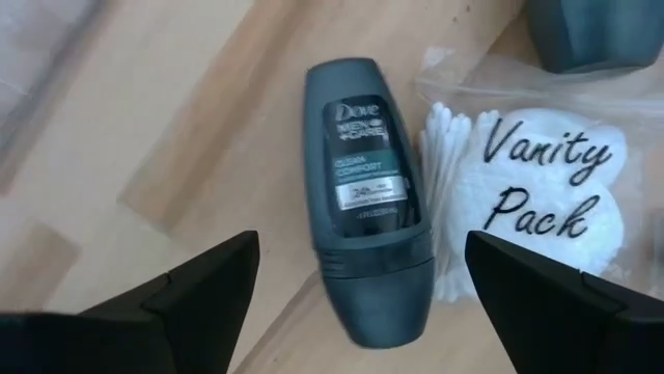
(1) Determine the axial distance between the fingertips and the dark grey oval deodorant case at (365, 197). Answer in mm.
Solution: 14 mm
